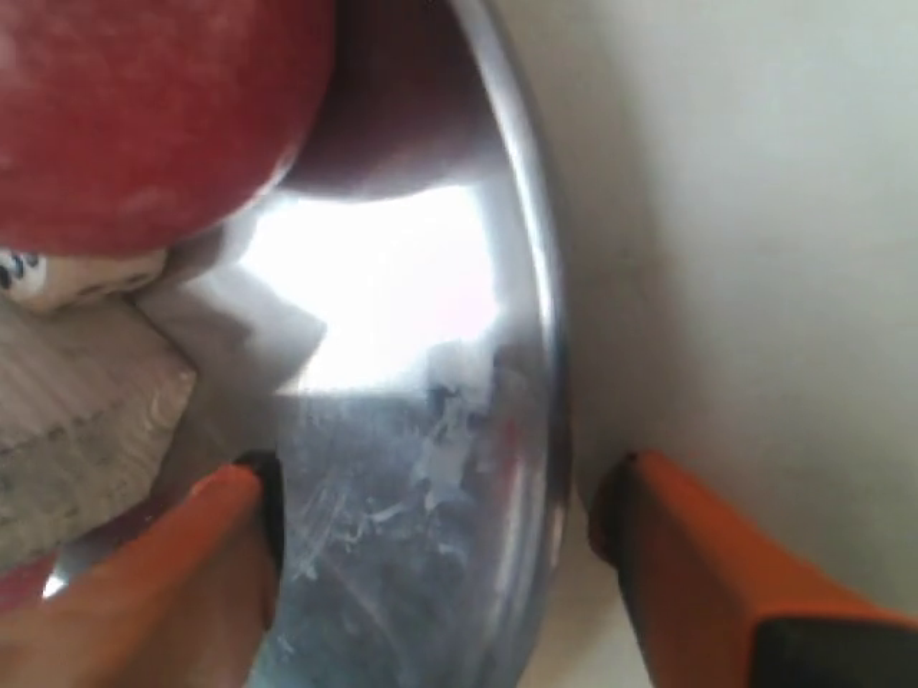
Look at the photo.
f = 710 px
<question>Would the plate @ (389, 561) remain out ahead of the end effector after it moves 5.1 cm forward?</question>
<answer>Nope.</answer>
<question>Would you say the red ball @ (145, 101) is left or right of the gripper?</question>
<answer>Left.</answer>
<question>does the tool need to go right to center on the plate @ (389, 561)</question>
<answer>Nope.</answer>
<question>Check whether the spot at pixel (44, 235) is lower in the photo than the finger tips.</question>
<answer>Nope.</answer>
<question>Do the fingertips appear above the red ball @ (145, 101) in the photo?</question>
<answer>Nope.</answer>
